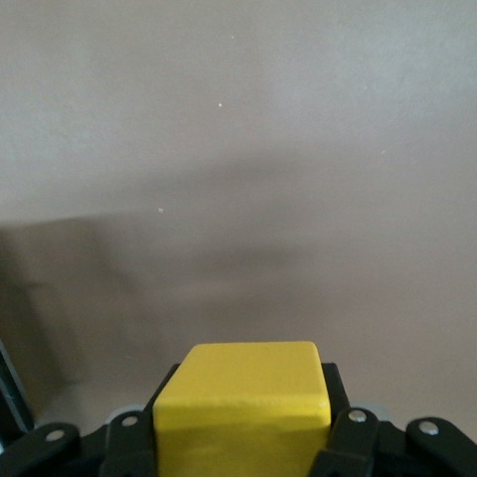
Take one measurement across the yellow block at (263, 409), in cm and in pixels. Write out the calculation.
True span ~ 5.0 cm
Opposite edges: (154, 409), (329, 409)
Span in pixels = 329 - 154 = 175 px
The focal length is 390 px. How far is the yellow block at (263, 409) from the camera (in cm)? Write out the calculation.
Depth = focal length * true span / span in pixels = 390 * 5.0 / 175 = 11.1 cm
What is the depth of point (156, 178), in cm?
48.5
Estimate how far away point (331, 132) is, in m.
0.447
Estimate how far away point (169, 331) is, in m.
0.554
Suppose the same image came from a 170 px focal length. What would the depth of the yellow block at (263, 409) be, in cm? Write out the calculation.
Depth = focal length * true span / span in pixels = 170 * 5.0 / 175 = 4.9 cm
